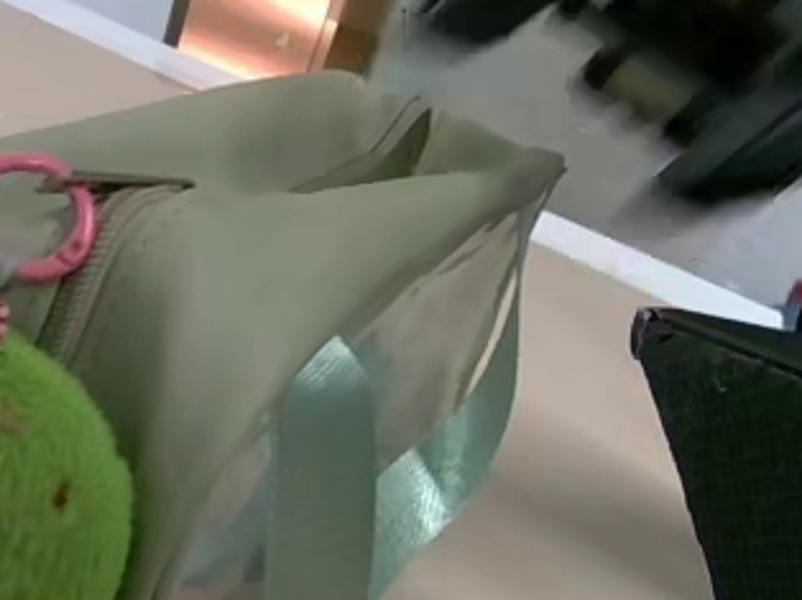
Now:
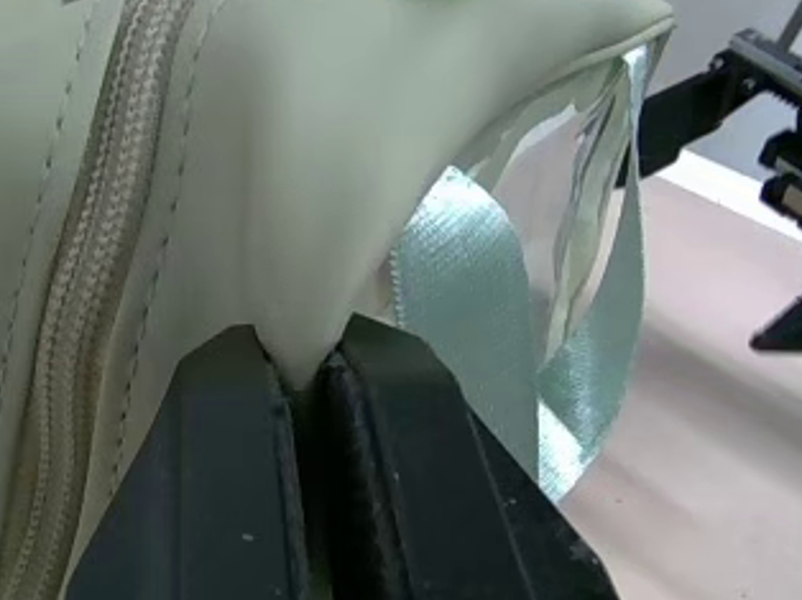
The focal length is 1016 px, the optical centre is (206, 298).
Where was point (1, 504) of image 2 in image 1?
out of view
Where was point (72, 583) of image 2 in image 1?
on the gripper
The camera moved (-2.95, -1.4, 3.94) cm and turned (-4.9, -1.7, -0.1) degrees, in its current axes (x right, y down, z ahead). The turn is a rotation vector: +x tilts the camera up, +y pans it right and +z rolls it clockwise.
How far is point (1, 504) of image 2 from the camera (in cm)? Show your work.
Same point in image 1: out of view, so can't triangulate
Depth ≈ 11.8 cm
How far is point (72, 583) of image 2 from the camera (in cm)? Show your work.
Same point in image 1: it moves with the camera, so can't triangulate
Depth ≈ 6.4 cm
